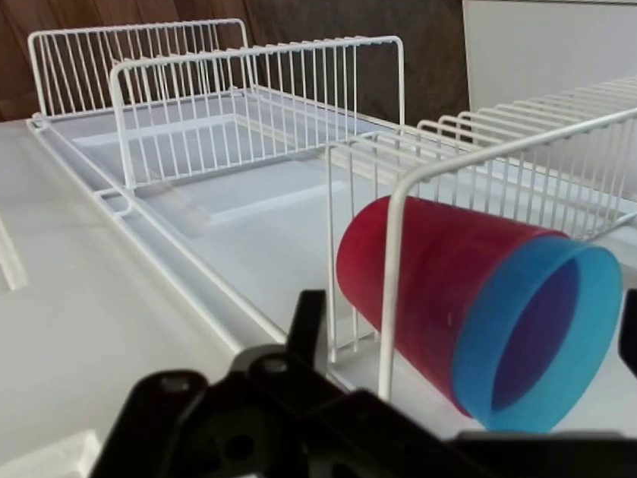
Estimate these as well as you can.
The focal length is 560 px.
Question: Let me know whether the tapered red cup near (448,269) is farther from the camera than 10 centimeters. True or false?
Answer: True

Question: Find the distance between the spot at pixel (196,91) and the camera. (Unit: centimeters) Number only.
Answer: 93.8

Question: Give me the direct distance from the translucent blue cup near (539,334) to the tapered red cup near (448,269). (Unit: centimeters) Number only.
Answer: 5.5

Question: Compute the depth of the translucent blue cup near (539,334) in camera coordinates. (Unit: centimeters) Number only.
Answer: 21.2

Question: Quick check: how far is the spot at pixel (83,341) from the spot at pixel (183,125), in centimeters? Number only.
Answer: 46.1

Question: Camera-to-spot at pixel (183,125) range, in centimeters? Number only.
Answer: 74.3

